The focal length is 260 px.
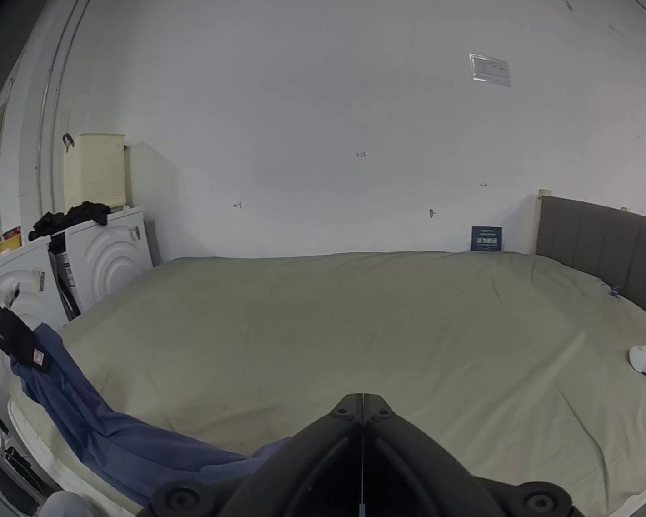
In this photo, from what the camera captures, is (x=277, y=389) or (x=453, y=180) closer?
(x=277, y=389)

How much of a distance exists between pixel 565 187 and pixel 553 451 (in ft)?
4.760

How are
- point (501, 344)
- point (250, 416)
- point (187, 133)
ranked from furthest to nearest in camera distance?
point (187, 133), point (501, 344), point (250, 416)

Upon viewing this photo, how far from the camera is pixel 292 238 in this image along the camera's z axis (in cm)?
129.9

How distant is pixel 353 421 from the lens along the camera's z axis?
0.076 meters

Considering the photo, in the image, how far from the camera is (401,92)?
103.0 cm

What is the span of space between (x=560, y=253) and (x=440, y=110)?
863 mm

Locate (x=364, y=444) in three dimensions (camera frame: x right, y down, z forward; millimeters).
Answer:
(12, 65, 74)

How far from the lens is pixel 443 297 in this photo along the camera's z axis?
0.650 m

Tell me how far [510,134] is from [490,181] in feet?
0.947

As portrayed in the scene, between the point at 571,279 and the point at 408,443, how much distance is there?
101.0 centimetres

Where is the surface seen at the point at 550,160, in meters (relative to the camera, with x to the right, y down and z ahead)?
(1.165, -0.571, 0.944)

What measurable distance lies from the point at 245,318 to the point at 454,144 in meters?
1.145

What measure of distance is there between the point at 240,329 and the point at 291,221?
0.775 m

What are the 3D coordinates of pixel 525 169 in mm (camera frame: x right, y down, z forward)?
(1002, -491, 997)

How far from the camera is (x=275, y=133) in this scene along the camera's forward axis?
3.873 feet

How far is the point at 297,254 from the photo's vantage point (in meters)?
1.317

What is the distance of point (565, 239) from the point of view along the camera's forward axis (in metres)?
0.755

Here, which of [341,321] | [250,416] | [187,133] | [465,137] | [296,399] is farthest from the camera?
[187,133]

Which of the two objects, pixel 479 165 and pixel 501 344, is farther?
pixel 479 165

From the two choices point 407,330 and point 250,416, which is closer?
point 250,416

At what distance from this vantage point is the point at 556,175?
0.956 m

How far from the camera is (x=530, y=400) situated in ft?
0.884
